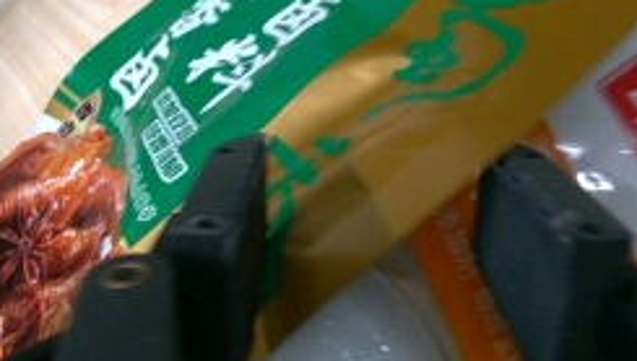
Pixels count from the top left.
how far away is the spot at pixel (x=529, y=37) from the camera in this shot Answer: roughly 10.6 cm
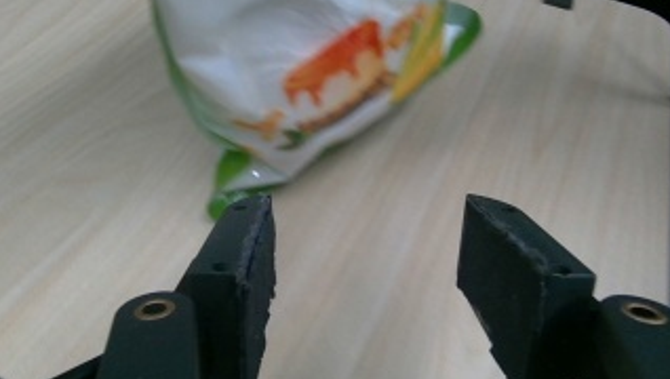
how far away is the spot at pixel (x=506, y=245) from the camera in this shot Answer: roughly 8.4 cm
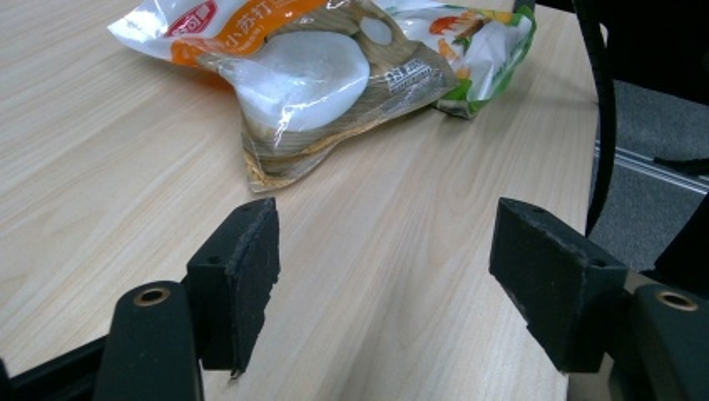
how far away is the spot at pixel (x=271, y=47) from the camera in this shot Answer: roughly 23.9 cm
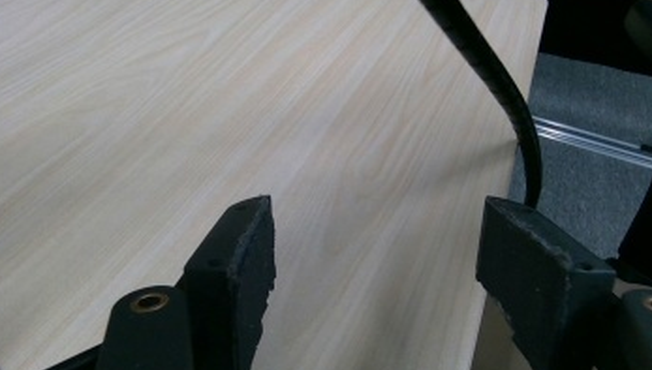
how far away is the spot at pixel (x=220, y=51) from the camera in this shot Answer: roughly 29.9 cm
